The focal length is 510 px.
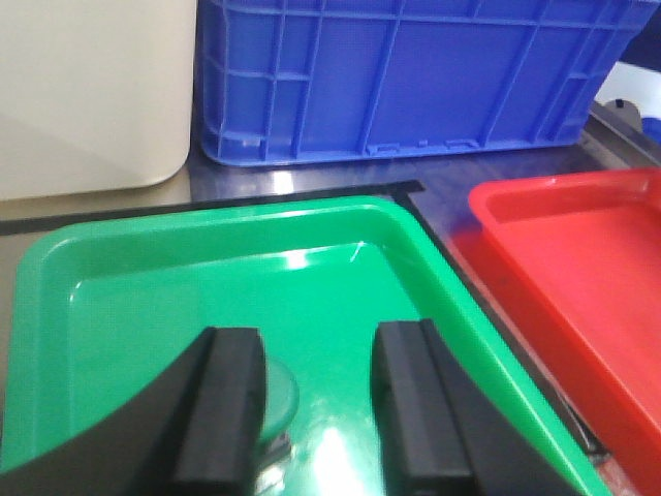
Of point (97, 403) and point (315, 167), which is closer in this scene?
point (97, 403)

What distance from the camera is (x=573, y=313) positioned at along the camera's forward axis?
330mm

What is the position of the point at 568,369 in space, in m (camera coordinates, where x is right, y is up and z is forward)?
(0.162, -0.091, 0.328)

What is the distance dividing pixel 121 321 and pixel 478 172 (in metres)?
0.355

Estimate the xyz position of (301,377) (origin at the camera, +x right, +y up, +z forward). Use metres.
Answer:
(-0.008, -0.089, 0.299)

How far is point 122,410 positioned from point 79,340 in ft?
0.789

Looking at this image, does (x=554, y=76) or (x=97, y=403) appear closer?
(x=97, y=403)

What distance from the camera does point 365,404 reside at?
29.2 centimetres

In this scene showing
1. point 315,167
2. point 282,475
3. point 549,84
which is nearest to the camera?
point 282,475

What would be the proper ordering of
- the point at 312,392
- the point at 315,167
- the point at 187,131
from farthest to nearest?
1. the point at 315,167
2. the point at 187,131
3. the point at 312,392

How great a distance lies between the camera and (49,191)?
14.58 inches

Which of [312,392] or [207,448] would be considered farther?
[312,392]

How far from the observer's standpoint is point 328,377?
0.989ft

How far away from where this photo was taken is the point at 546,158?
1.770 feet

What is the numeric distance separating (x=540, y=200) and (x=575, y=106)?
15.4cm

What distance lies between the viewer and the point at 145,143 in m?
0.372

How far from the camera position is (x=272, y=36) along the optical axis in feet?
1.225

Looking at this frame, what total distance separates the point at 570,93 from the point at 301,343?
0.393 m

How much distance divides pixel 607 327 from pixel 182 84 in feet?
1.146

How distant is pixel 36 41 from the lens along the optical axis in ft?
0.969

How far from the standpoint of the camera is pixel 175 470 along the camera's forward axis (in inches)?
2.89

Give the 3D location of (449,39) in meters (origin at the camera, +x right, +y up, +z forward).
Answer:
(0.112, 0.155, 0.424)

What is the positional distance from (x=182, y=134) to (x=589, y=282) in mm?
338
